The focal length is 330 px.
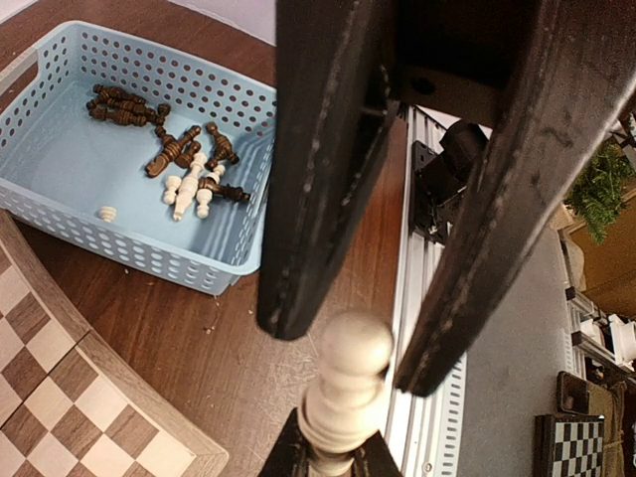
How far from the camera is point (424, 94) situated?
91 millimetres

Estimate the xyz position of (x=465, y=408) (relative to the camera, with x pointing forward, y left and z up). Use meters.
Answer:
(0.364, -0.174, -0.202)

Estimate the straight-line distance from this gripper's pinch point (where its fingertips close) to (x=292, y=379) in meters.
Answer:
0.211

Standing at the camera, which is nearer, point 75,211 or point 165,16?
point 75,211

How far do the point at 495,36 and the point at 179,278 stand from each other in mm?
264

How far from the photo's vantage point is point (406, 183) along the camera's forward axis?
497mm

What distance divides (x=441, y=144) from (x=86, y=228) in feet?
1.393

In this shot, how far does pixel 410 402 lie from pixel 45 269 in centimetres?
37.3

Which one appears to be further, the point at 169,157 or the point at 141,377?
the point at 169,157

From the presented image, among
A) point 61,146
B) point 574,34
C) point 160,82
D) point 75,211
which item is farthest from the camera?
point 160,82

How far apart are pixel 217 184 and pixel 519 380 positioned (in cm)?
50.3

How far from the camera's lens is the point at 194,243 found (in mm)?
295

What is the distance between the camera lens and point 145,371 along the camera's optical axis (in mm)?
232

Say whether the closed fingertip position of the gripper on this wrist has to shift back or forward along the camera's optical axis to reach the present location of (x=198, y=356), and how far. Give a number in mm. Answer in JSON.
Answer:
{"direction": "forward", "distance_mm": 166}

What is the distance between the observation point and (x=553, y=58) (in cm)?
3.2

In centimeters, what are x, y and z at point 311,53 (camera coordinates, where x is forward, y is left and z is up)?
(4.2, 0.2, 2.7)

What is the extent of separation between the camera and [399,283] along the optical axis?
40.0 cm

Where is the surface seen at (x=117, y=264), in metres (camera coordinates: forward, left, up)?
(0.255, 0.184, -0.015)

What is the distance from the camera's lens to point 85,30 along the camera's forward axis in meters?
0.242

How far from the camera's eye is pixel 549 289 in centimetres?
59.7

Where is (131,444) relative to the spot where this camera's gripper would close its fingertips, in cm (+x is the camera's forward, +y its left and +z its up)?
(9.0, 14.1, -8.7)

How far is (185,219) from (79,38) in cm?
25.1

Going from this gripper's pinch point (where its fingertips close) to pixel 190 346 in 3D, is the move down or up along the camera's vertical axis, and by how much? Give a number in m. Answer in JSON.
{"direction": "down", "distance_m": 0.030}

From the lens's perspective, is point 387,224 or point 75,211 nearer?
point 75,211

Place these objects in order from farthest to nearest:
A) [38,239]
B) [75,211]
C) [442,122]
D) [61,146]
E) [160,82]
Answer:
[442,122], [160,82], [61,146], [38,239], [75,211]

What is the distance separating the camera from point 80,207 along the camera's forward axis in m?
0.252

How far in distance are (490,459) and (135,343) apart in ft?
1.440
